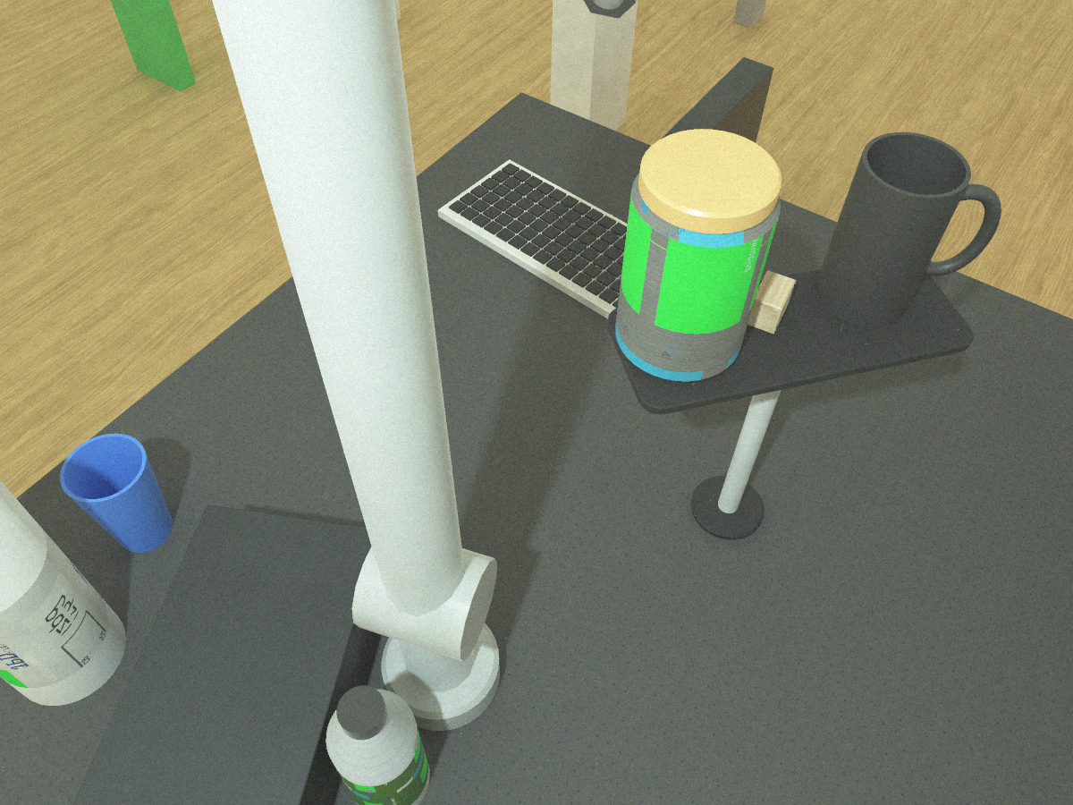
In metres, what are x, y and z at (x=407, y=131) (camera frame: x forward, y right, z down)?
(0.309, -0.045, -0.095)

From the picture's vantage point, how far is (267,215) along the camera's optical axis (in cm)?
215.9

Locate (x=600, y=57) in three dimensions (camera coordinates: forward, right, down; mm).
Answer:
(2111, 153, -825)

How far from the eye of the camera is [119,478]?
0.777 m

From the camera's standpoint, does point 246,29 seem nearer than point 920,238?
Yes

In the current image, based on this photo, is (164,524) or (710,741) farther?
(164,524)

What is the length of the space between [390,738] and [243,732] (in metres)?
0.112

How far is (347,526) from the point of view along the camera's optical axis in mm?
701

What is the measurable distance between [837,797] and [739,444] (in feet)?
0.916

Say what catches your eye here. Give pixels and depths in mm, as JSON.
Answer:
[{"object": "bottle", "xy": [377, 748], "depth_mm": 563}, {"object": "block", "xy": [771, 301], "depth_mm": 601}]

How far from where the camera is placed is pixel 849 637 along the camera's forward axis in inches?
29.39

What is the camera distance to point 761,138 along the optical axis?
2.369 metres

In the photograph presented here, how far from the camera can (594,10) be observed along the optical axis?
0.675 meters

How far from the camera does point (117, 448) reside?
0.752 m

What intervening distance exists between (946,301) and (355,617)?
1.552ft

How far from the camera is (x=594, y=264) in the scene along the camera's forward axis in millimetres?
1002

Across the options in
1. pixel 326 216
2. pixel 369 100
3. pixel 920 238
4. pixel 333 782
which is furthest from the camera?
pixel 333 782

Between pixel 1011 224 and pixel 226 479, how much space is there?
2039mm
